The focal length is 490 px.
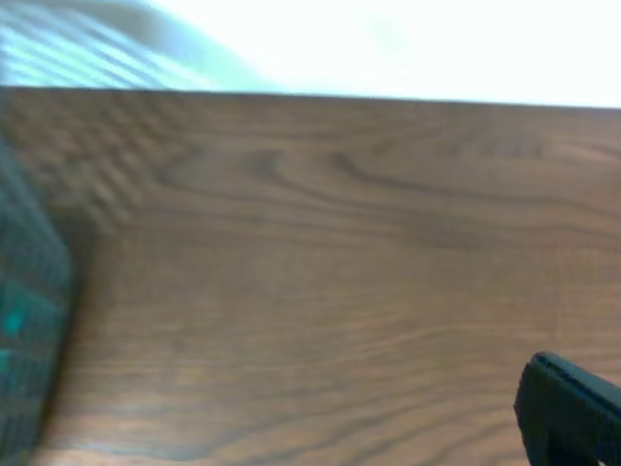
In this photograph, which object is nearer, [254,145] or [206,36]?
[206,36]

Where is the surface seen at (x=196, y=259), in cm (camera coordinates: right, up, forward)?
(-10.3, -2.3, 42.7)

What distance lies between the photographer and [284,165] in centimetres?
46.8

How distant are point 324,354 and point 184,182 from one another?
0.662ft

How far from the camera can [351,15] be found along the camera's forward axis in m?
0.395

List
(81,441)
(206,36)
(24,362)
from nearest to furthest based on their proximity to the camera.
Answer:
1. (24,362)
2. (81,441)
3. (206,36)

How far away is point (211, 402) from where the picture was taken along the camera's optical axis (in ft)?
1.283

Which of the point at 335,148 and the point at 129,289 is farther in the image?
the point at 335,148

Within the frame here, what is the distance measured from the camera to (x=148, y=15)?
381 millimetres

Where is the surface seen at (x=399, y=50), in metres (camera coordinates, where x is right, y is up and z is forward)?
(0.078, 0.163, 0.438)

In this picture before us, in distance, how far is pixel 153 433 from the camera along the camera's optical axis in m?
0.377

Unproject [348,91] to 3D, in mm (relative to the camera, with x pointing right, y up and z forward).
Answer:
(37, 143, 495)

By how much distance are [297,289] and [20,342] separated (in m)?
0.225

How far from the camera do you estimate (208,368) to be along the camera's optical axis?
1.310 ft

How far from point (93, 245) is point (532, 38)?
423 mm

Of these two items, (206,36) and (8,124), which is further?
(8,124)

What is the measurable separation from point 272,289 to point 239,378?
0.081 m

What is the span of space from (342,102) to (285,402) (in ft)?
0.966

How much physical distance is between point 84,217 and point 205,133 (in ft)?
0.460

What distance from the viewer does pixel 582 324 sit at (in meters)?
0.456

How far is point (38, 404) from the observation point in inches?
13.13

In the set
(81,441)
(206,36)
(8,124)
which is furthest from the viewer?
(8,124)

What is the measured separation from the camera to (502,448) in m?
0.412
